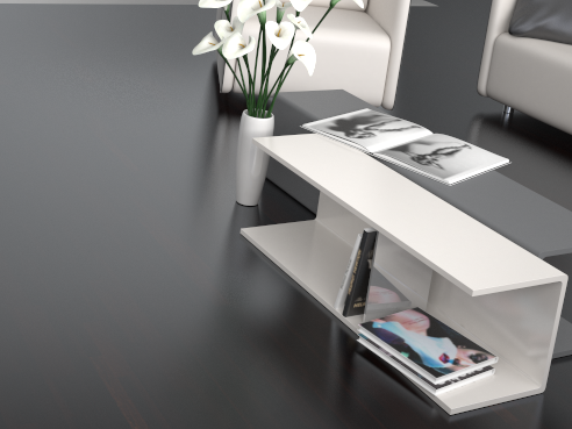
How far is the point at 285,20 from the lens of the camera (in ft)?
14.4

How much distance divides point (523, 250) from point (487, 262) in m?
0.14

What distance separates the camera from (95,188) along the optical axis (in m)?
3.41

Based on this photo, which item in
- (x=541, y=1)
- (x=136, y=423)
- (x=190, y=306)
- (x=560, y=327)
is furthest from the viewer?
(x=541, y=1)

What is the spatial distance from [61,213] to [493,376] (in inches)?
53.2

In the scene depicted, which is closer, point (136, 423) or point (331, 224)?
point (136, 423)

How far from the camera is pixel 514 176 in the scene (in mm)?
4120

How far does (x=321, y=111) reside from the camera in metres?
3.49

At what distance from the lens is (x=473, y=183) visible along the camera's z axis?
305 centimetres

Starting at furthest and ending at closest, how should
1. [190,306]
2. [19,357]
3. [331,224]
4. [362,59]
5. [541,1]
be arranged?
[541,1] → [362,59] → [331,224] → [190,306] → [19,357]

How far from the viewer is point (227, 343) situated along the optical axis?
2661 millimetres

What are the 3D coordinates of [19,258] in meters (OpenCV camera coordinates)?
(-0.75, 0.13, 2.89)

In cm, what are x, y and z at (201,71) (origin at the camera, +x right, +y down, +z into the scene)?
(-40, -67, 487)

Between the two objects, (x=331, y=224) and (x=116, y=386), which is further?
(x=331, y=224)

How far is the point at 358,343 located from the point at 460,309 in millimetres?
311

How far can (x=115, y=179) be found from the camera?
3.51 m

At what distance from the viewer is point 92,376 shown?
95.9 inches

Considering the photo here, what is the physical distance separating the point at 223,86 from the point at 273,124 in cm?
105

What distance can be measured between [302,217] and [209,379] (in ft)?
3.40

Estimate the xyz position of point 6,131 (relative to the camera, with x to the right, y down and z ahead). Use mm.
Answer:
(-1041, -295, 3766)

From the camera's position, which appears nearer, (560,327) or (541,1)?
(560,327)

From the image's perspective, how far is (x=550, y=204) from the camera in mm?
2984

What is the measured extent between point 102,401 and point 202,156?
1.60 m
